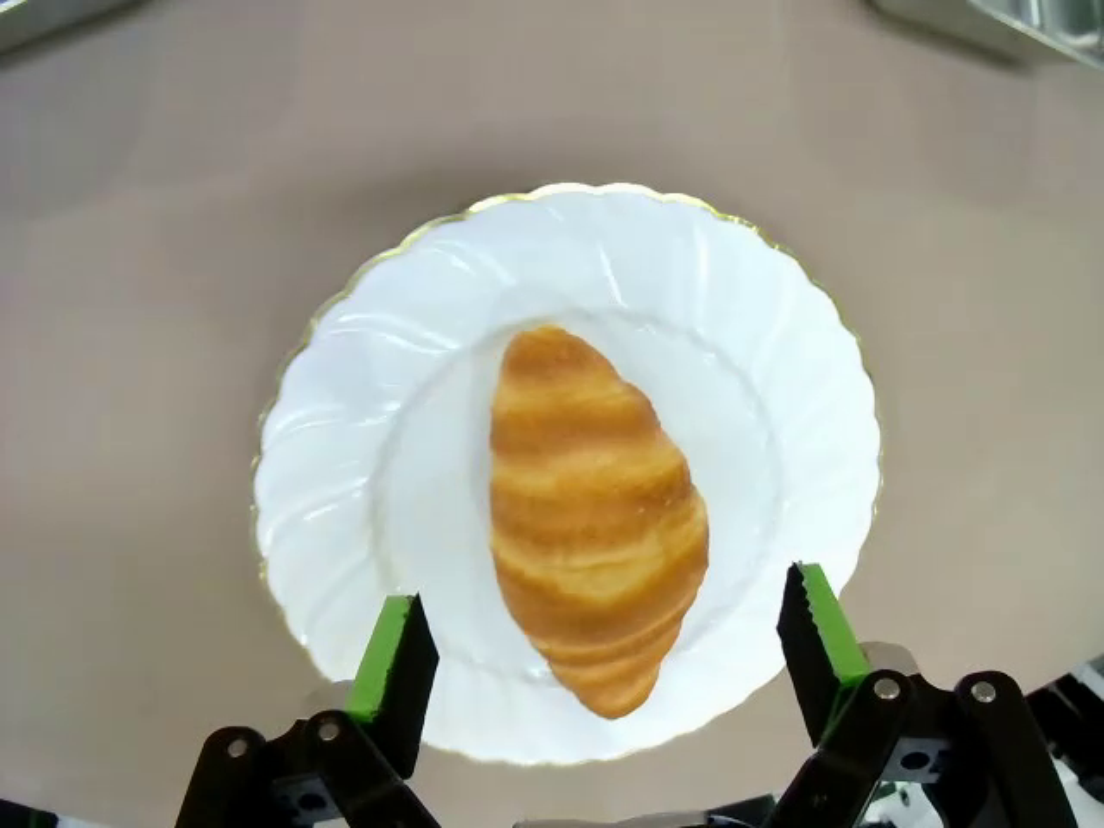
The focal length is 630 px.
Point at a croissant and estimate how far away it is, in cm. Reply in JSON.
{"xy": [599, 526], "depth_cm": 17.3}
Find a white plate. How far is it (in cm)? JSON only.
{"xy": [708, 318], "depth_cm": 19.3}
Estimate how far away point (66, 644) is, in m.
0.21
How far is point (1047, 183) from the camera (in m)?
0.21
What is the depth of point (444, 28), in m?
0.16
